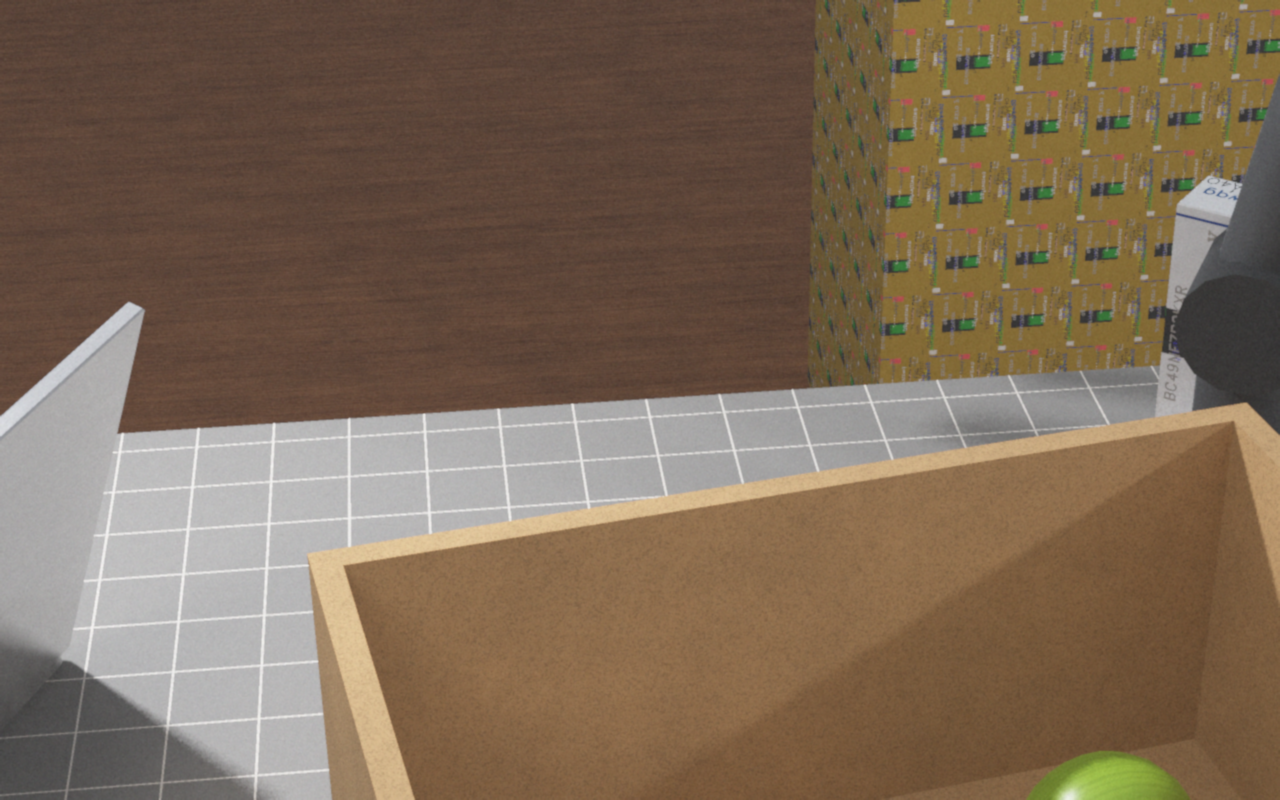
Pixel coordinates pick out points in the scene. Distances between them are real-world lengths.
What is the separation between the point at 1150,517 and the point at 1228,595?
0.053 meters

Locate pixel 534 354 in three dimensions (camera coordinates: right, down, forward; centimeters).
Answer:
(-13.5, -5.8, 310.6)

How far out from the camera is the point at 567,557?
3.153 feet

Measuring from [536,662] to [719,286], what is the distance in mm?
2299

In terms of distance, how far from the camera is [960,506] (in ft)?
3.285

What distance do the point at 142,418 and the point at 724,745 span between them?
2.059 m

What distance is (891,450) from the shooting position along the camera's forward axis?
4.362 feet

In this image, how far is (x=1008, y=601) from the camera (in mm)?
1033

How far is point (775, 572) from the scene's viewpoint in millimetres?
992

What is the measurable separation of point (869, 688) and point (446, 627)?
0.192 meters

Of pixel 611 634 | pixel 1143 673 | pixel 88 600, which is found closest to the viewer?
pixel 611 634

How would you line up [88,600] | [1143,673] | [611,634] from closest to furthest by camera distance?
[611,634] → [1143,673] → [88,600]

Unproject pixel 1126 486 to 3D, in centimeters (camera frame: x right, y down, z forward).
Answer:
(20.4, 3.6, 102.0)

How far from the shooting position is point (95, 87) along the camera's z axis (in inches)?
153.28

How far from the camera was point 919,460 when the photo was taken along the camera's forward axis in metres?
0.995

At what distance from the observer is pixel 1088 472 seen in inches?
39.79

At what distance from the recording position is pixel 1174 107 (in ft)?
7.917

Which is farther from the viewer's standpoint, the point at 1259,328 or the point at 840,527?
the point at 1259,328

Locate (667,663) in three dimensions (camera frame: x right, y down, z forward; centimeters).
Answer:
(1.1, 10.8, 100.0)

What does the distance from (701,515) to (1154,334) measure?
1.658 meters

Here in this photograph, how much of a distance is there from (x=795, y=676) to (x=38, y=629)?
35.2 centimetres
